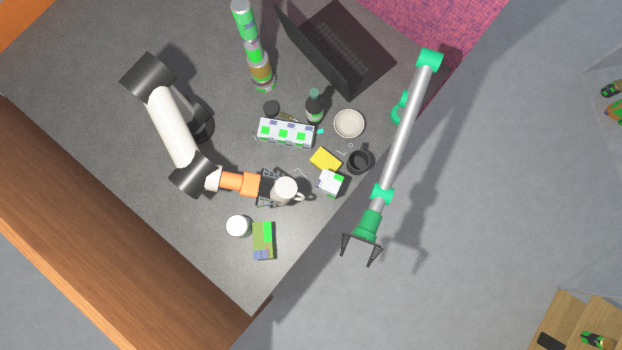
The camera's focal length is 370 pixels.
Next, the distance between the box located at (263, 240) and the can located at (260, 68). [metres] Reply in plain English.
The distance from the box located at (263, 240) to the can located at (260, 68) is 0.57 metres.

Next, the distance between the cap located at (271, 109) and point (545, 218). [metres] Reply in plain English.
The distance from the cap located at (271, 109) to point (545, 218) is 1.71 metres.

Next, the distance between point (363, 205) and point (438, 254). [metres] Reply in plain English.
The distance from point (363, 205) to point (438, 254) is 0.49 metres.

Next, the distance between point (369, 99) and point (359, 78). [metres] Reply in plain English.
The distance from point (369, 99) to point (359, 78) is 0.09 metres.

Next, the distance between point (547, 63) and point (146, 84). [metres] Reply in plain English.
The distance from point (547, 63) to point (146, 84) is 2.32 metres.

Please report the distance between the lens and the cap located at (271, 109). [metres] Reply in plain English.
Looking through the camera, the cap located at (271, 109) is about 1.34 metres away.

